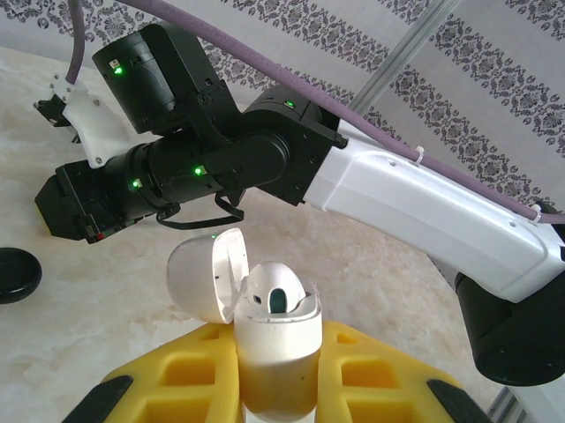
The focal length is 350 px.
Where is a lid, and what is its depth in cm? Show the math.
Position in the image: (207, 266)
Opposite edges: (207, 235), (207, 321)
Size in pixels = 321 - 235 = 86 px
Actual size ~ 2.1 cm
Distance = focal length * actual size / size in pixels = 350 * 2.1 / 86 = 8.5 cm
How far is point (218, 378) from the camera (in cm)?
6.4
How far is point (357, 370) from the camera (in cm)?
7.1
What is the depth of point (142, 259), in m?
0.377
